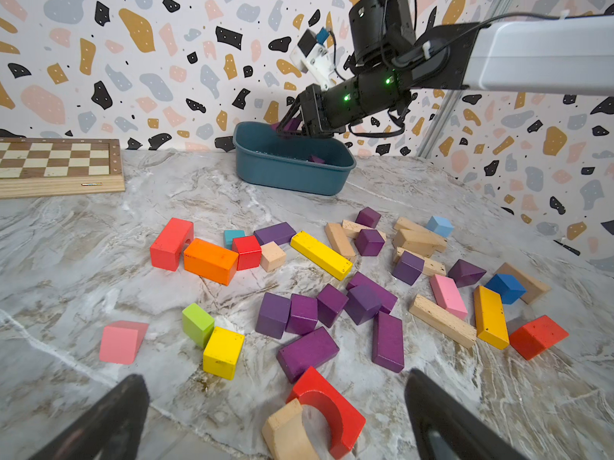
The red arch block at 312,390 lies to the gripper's right.
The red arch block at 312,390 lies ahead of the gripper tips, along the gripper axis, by 74 mm.
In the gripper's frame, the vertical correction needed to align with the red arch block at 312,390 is 112 mm down.
